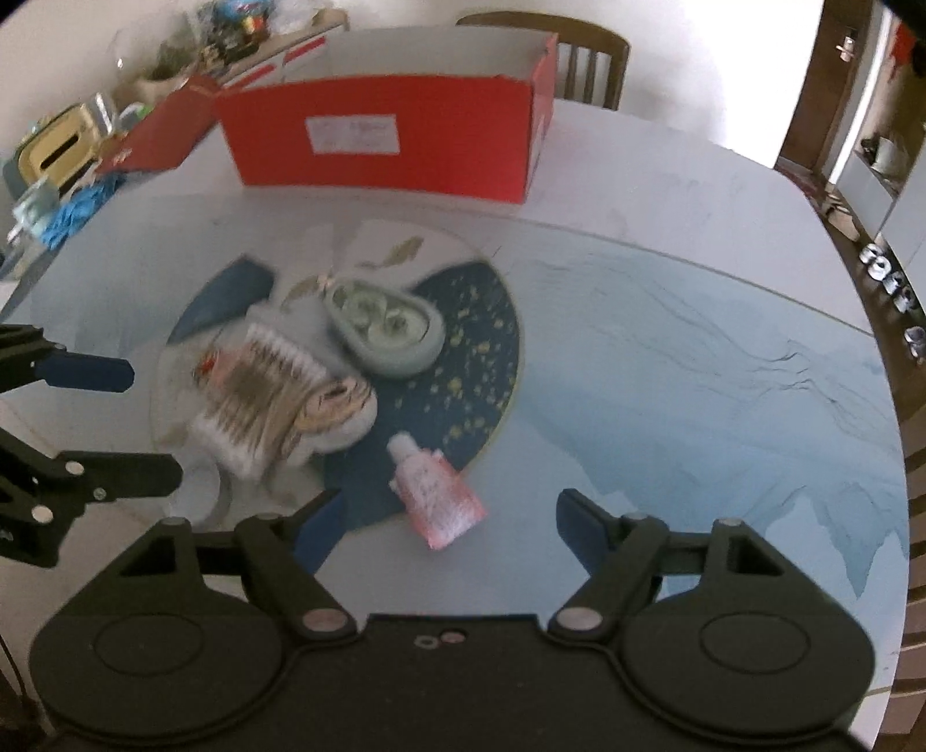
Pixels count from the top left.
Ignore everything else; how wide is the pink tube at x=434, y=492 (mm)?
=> 26 millimetres
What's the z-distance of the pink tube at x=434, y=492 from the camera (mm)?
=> 174 millimetres
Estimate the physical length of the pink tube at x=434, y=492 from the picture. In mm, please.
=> 52 millimetres
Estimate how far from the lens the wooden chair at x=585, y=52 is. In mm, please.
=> 796 millimetres
